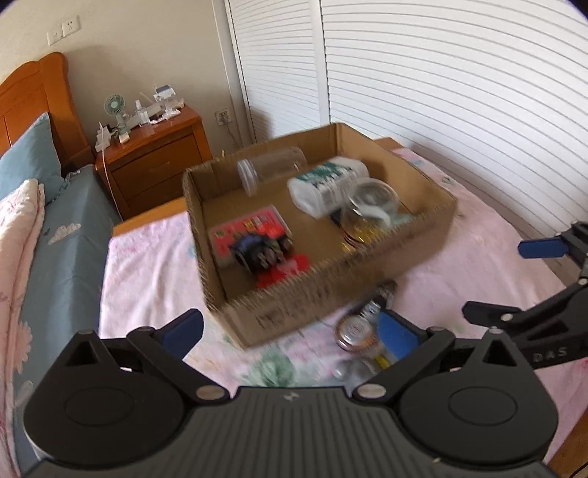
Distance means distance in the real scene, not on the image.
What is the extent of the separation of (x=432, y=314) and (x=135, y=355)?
253mm

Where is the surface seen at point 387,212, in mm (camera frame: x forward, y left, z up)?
(204, -75, 27)

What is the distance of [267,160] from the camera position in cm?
35.6

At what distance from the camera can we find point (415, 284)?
0.265 metres

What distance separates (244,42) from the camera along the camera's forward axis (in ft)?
3.281

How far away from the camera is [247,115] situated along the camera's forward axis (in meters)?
1.385

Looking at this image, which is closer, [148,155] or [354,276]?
[354,276]

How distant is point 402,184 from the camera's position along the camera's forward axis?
0.310 meters

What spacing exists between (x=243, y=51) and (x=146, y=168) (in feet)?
2.374

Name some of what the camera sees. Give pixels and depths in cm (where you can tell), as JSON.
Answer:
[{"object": "red flat packet", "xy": [250, 228]}, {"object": "shallow open brown cardboard box", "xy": [330, 294], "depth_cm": 23.0}, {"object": "silvery lid", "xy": [354, 331], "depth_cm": 23.1}]

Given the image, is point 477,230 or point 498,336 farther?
point 477,230

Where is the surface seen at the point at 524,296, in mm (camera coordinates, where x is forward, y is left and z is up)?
(222, -264, -56)

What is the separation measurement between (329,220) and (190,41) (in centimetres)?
132.1

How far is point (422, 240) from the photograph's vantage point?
241 mm

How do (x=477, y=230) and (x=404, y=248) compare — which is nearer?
(x=404, y=248)

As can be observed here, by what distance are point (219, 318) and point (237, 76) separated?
1.437m

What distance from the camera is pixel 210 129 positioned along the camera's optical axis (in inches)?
53.94

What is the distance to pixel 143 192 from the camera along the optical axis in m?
1.000
